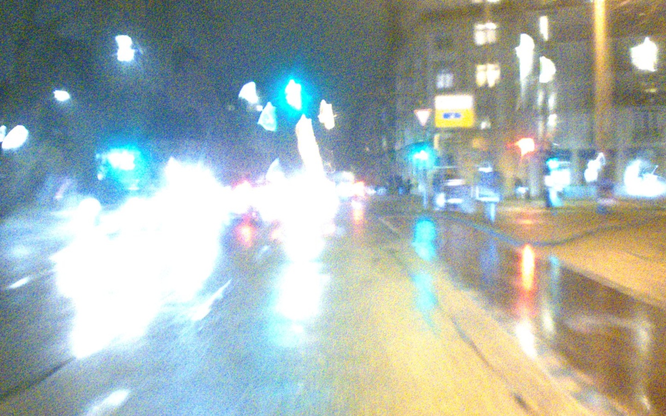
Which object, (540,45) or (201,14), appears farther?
(540,45)

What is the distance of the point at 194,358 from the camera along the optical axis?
6413 mm

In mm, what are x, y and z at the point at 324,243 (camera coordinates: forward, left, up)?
(17473, 181, -798)

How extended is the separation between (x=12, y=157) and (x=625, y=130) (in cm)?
4753

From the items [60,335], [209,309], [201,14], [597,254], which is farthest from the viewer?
[201,14]

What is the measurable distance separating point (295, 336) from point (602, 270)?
6.39 meters

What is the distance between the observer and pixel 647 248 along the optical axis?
14.8 meters

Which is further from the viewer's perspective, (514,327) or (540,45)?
(540,45)

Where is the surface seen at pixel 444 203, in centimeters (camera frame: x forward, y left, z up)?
(3142, -475, 19)

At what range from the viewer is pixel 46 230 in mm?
28588

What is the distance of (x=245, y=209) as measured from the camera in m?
27.4

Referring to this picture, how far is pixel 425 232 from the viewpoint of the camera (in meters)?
36.1

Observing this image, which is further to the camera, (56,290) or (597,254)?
(597,254)

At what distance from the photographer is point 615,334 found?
278 inches

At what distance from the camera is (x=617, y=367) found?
19.4ft

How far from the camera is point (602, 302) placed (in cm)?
863

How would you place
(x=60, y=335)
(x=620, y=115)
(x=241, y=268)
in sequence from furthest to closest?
(x=620, y=115) > (x=241, y=268) > (x=60, y=335)

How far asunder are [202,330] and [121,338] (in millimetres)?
769

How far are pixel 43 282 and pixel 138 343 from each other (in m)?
5.90

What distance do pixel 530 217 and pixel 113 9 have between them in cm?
1875

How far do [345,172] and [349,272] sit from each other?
27.2 meters

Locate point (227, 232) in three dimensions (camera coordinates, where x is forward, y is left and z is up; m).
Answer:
(27.38, 3.85, -0.87)

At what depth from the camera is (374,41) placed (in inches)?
1390
